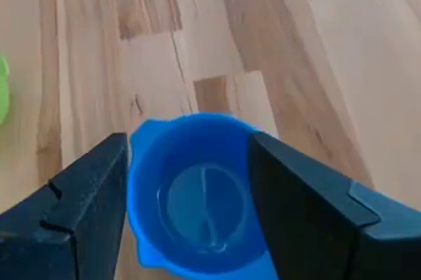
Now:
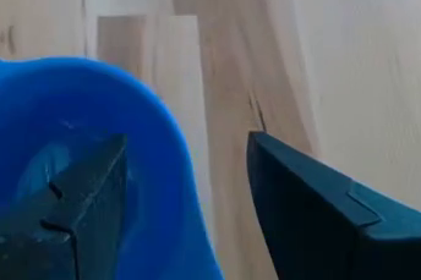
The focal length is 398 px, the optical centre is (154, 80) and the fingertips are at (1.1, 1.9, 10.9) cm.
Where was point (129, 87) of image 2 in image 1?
[240, 129]
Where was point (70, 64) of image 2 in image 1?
[198, 117]
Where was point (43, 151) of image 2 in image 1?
[174, 183]
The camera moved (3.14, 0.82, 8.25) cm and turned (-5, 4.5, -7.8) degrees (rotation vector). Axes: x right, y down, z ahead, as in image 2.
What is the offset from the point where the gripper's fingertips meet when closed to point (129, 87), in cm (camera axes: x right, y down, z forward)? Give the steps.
Same point in image 1: (240, 129)
Lens distortion: small
Corrected for the turn = (240, 129) rotated by (5, -4.5, 7.8) degrees = (202, 103)
Disparity in x = 202 - 129 = 73 px
Pixels from centre = 202 - 154 = 48 px
Depth = (focal length × move right - pixels from centre × move ahead) / disparity = (398 × 3.14 - 48 × 8.25) / 73 = (1249.72 - 396) / 73 = 853.72 / 73 = 11.7 cm
Right of the camera = (x - centre x) × depth / focal length = (129 - 154) × 11.7 / 398 = -0.7 cm
Down from the camera = (y - centre y) × depth / focal length = (87 - 80) × 11.7 / 398 = 0.2 cm
Offset = (right, down, depth) - fingertips = (-0.7, 0.2, 11.7) - (1.1, 1.9, 10.9) = (-1.8, -1.7, 0.8) cm
Between the fingers? maybe
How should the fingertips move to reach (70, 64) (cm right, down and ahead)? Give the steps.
Same point in image 1: (198, 117)
Lens distortion: small
Corrected for the turn = (198, 117) rotated by (5, -4.5, 7.8) degrees = (163, 86)
Disparity in x = 163 - 70 = 93 px
Pixels from centre = 163 - 154 = 9 px
Depth = (focal length × move right - pixels from centre × move ahead) / disparity = (398 × 3.14 - 9 × 8.25) / 93 = (1249.72 - 74.25) / 93 = 1175.47 / 93 = 12.6 cm
Right of the camera = (x - centre x) × depth / focal length = (70 - 154) × 12.6 / 398 = -2.7 cm
Down from the camera = (y - centre y) × depth / focal length = (64 - 80) × 12.6 / 398 = -0.5 cm
Offset = (right, down, depth) - fingertips = (-2.7, -0.5, 12.6) - (1.1, 1.9, 10.9) = (-3.8, -2.4, 1.7) cm
Between the fingers? no
